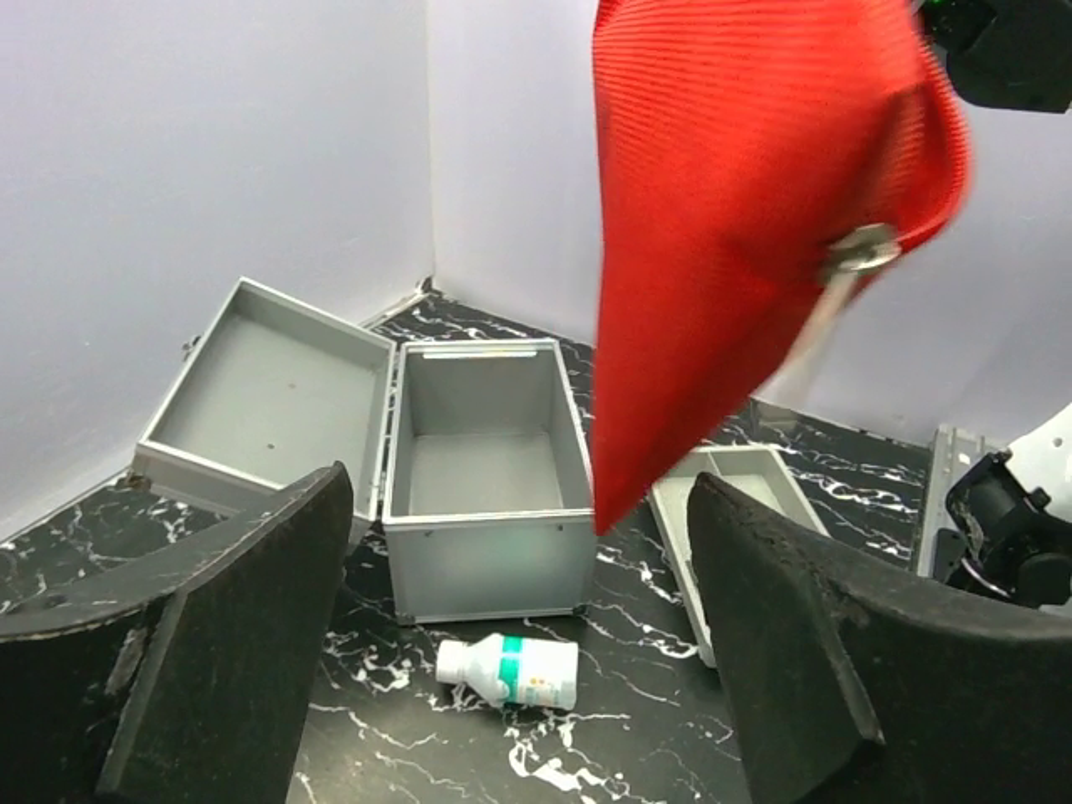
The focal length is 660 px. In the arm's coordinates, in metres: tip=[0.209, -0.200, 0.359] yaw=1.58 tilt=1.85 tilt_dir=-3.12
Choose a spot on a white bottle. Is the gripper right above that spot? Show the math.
White bottle: pixel (508, 669)
Where the gripper would land: below the image
Offset right in the image: about 0.005 m
Offset up in the image: about 0.163 m
Image right, in the arm's axes = (cos(yaw), sin(yaw)) = (cos(1.58), sin(1.58)) = (-0.009, 1.000)
Image up, in the arm's axes = (-sin(yaw), cos(yaw)) = (-1.000, -0.009)
Move = offset right * image right + offset up * image up = 0.005 * (-0.009, 1.000) + 0.163 * (-1.000, -0.009) = (-0.163, 0.004) m
Target = tip + move = (0.209, -0.200) + (-0.163, 0.004) = (0.046, -0.196) m
Distance to move = sqrt((-0.163)^2 + 0.004^2) = 0.163 m
Lined up (within 0.02 m)? 0.163 >= 0.02, so no
